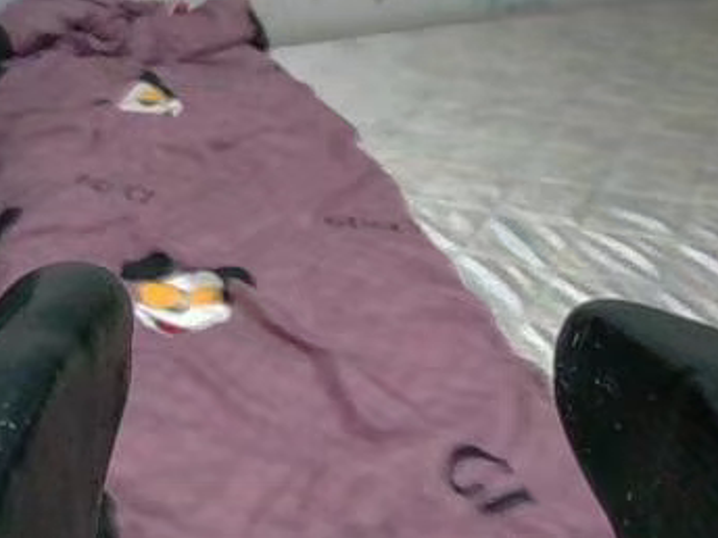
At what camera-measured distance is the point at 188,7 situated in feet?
4.239

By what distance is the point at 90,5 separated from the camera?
4.028 feet

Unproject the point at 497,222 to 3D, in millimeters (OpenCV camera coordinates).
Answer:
(140, -48, 885)

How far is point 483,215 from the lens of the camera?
0.894 meters

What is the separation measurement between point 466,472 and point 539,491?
45mm

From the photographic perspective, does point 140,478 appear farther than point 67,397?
Yes

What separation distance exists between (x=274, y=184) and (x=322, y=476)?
0.433 metres

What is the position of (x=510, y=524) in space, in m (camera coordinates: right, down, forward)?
(0.084, 0.143, 0.486)

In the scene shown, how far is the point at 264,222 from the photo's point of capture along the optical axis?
84.3cm

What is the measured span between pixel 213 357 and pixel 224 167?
0.334 metres

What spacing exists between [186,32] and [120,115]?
0.885 ft

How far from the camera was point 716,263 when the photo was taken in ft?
2.668

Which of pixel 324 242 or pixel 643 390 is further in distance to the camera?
pixel 324 242

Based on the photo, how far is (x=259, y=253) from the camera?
79.3cm

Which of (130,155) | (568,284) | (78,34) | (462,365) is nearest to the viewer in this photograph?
(462,365)

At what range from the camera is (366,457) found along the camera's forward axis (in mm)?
556

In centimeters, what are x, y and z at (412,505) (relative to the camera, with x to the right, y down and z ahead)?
(3.1, 14.2, 51.4)

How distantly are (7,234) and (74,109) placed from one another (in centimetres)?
26.4

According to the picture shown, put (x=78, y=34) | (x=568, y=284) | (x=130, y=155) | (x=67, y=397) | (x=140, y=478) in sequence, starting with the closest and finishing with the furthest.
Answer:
(x=67, y=397)
(x=140, y=478)
(x=568, y=284)
(x=130, y=155)
(x=78, y=34)

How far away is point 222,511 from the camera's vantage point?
521mm

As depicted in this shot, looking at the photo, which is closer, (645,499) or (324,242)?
(645,499)

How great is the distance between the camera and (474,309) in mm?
714

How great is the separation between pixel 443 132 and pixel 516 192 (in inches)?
7.29
